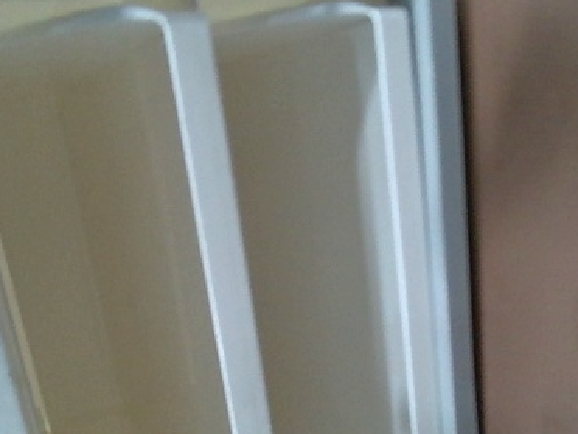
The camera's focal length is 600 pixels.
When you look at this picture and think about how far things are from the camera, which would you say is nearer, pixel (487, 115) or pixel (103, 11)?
pixel (103, 11)

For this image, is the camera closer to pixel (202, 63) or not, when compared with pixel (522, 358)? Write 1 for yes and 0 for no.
1

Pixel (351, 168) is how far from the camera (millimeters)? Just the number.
228

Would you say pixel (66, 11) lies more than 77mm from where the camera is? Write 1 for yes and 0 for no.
1

